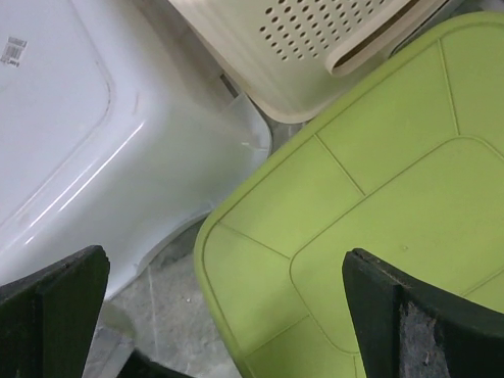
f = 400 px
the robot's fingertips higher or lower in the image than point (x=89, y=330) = higher
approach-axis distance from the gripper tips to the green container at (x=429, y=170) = 4in
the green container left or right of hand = right
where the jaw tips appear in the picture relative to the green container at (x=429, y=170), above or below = below
